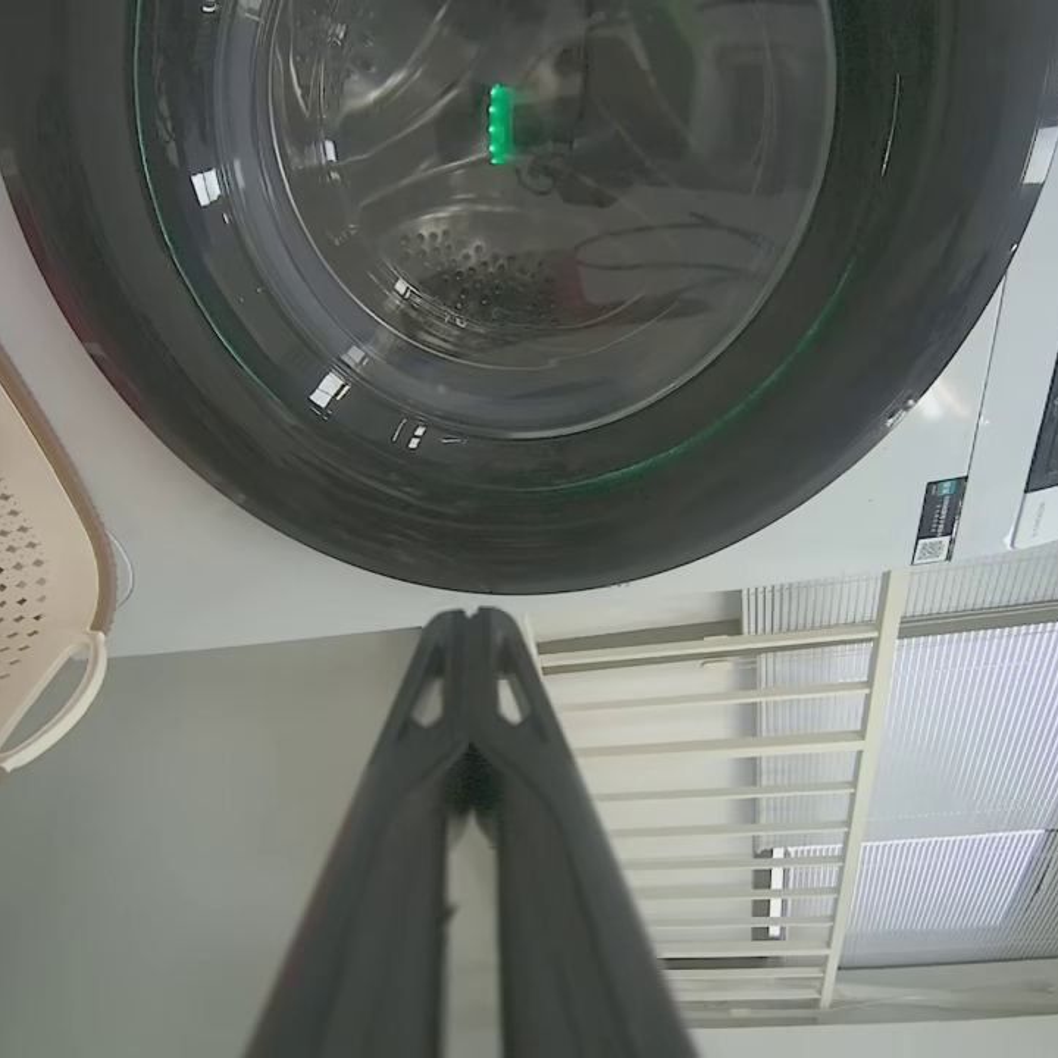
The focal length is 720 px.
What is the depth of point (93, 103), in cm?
32.2
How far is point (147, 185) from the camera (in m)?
0.349
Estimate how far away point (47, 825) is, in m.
0.641
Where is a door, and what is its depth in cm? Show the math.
Pixel: (926, 294)
Endpoints: (60, 297), (989, 297)
Apparent span = 989 - 60 = 929 px
Physical span ~ 46.4 cm
Depth = focal length * physical span / apparent span = 720 * 46.4 / 929 = 36.0 cm
